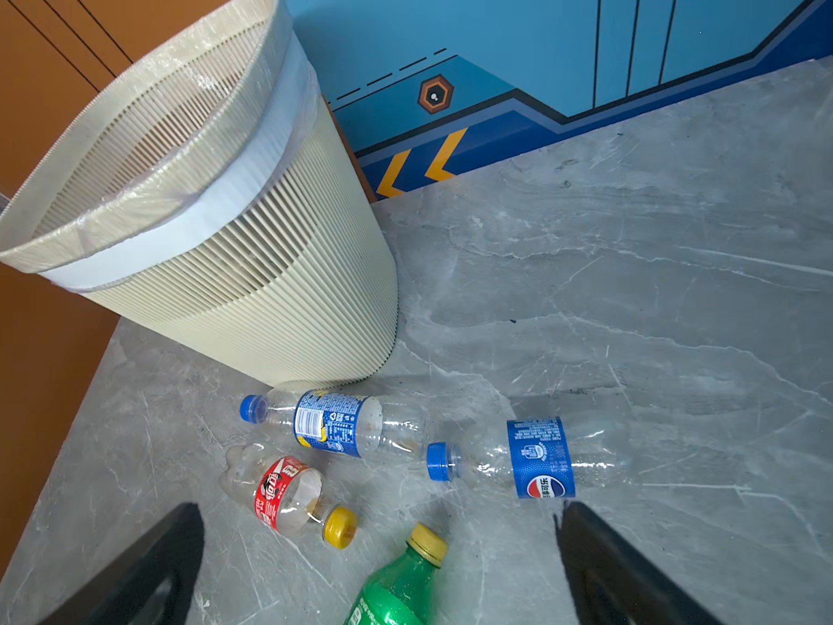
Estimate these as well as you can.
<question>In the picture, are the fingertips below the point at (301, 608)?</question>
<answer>no</answer>
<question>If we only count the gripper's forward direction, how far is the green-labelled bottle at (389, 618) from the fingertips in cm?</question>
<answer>8.0</answer>
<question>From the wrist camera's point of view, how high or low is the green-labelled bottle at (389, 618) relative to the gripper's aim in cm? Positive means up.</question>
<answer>-21.4</answer>
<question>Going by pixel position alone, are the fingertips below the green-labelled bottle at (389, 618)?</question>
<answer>no</answer>
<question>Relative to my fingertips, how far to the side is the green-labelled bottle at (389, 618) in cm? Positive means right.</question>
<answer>+1.0</answer>
